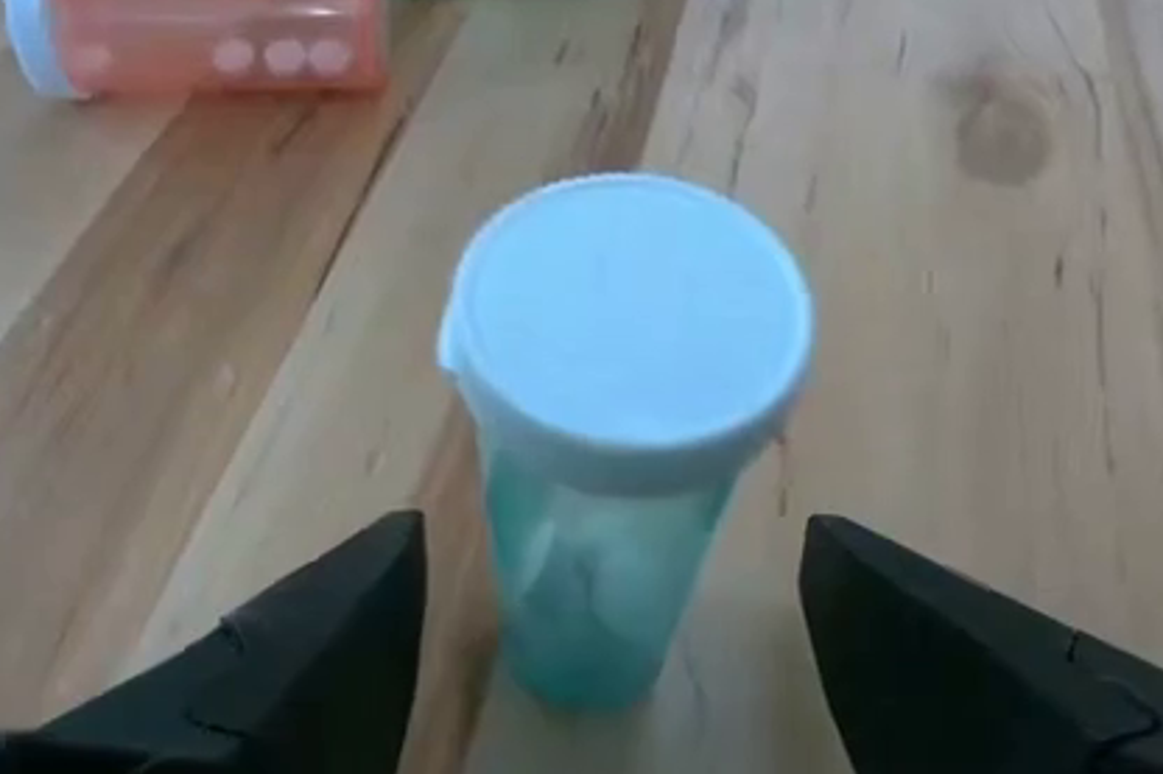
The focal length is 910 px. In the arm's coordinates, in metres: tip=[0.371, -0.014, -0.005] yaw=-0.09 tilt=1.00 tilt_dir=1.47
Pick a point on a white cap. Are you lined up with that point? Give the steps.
White cap: pixel (627, 336)
Spot straight below the gripper: (632, 559)
Offset right in the picture: about -0.005 m
Offset up in the picture: about -0.010 m (as if seen from straight overhead; perspective puts the point's pixel above the landing spot)
Picture right, in the arm's axes = (cos(yaw), sin(yaw)) = (cos(-0.09), sin(-0.09)) = (0.996, -0.090)
Picture up, in the arm's axes = (-sin(yaw), cos(yaw)) = (0.090, 0.996)
Move = offset right * picture right + offset up * picture up = -0.005 * (0.996, -0.090) + (-0.010) * (0.090, 0.996) = (-0.006, -0.010) m
Target = tip + move = (0.371, -0.014) + (-0.006, -0.010) = (0.365, -0.024) m
Distance to move = sqrt((-0.006)^2 + (-0.010)^2) = 0.012 m
Lined up (within 0.02 m)? 0.012 < 0.02, so yes
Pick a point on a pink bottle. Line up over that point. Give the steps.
Pink bottle: pixel (124, 26)
Spot straight below the gripper: (632, 559)
Offset right in the picture: about -0.086 m
Offset up in the picture: about 0.101 m
Picture right, in the arm's axes = (cos(yaw), sin(yaw)) = (cos(-0.09), sin(-0.09)) = (0.996, -0.090)
Picture up, in the arm's axes = (-sin(yaw), cos(yaw)) = (0.090, 0.996)
Move = offset right * picture right + offset up * picture up = -0.086 * (0.996, -0.090) + 0.101 * (0.090, 0.996) = (-0.077, 0.108) m
Target = tip + move = (0.371, -0.014) + (-0.077, 0.108) = (0.294, 0.094) m
Distance to move = sqrt((-0.077)^2 + 0.108^2) = 0.133 m
Lined up already (within 0.02 m)? 0.133 >= 0.02, so no
